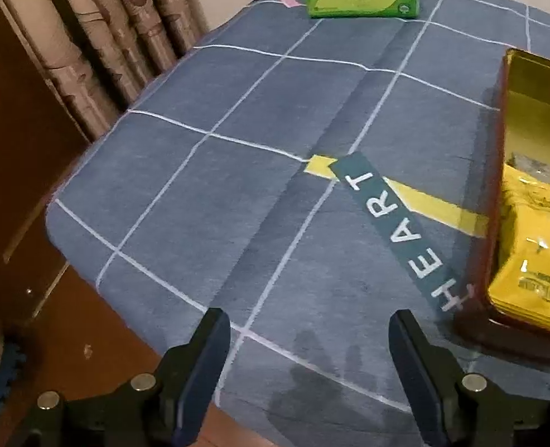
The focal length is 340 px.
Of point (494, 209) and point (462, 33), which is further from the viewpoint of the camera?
point (462, 33)

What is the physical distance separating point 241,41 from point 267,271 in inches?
11.66

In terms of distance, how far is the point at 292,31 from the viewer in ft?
1.174

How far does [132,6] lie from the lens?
613mm

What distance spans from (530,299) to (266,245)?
0.156m

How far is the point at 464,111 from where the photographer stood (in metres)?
0.243

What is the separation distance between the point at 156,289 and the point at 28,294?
0.918m

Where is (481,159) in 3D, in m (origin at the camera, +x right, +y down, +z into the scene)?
(0.152, -0.048, 0.218)

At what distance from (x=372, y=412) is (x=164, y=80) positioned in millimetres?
373

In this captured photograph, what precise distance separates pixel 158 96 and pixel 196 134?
96 millimetres

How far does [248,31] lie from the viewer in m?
0.377

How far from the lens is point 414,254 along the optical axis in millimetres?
194

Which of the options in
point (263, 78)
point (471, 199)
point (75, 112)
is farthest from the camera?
point (75, 112)

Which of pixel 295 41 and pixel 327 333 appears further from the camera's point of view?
pixel 295 41

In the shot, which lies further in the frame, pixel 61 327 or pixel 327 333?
pixel 61 327

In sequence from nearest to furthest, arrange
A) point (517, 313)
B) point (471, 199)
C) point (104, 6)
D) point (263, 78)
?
point (517, 313) → point (471, 199) → point (263, 78) → point (104, 6)

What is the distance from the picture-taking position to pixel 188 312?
0.206m

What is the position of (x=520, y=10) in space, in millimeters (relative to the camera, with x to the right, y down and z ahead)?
(338, -306, 322)

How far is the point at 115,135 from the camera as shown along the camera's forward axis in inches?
12.58

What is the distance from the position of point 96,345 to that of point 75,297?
0.178m

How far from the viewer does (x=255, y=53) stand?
0.344 metres

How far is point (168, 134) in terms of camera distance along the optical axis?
0.982 ft

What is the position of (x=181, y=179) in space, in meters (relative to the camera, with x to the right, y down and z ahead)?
(-0.075, -0.035, 0.266)
